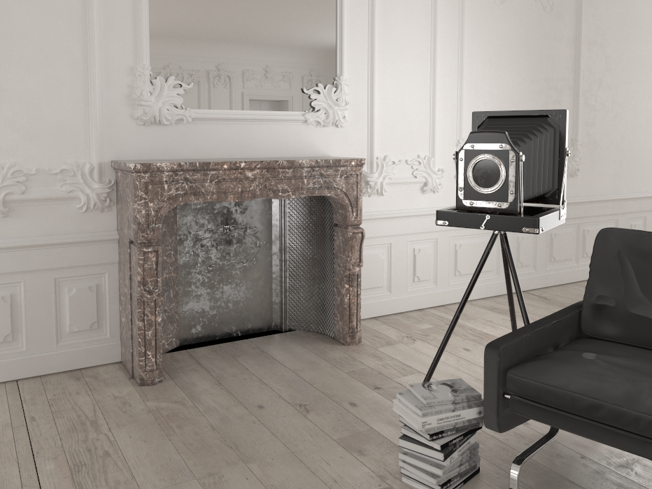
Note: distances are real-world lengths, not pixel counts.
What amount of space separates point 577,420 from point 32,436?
2.36 metres

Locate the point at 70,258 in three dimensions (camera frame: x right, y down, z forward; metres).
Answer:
(-1.49, 0.08, 3.61)

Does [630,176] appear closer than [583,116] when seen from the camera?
No

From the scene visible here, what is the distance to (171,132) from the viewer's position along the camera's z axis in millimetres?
3815

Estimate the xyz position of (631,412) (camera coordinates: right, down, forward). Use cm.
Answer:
(99, 54, 207)

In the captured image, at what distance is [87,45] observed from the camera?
11.4 ft

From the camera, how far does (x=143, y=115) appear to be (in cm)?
367

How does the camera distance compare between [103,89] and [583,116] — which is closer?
[103,89]

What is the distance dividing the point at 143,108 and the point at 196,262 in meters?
1.08

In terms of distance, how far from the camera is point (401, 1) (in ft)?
14.9

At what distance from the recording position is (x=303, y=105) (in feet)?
14.0

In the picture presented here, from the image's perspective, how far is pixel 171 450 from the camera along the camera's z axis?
111 inches

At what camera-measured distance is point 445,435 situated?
8.15 ft

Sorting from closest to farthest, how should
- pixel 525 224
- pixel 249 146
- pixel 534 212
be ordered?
pixel 525 224 < pixel 534 212 < pixel 249 146

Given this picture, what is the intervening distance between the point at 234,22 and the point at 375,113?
4.07ft

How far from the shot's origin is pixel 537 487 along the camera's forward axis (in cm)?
256

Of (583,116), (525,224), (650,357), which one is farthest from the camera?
(583,116)

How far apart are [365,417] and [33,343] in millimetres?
1951

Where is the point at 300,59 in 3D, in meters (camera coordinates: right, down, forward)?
(-0.18, -1.28, 4.19)

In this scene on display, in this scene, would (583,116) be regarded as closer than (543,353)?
No

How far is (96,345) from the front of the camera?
3776 millimetres

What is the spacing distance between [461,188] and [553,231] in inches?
121

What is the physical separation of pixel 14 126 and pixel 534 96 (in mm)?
4161
